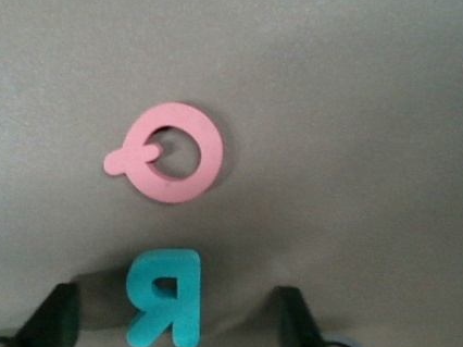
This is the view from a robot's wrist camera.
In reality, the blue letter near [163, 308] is 1 inch wide.
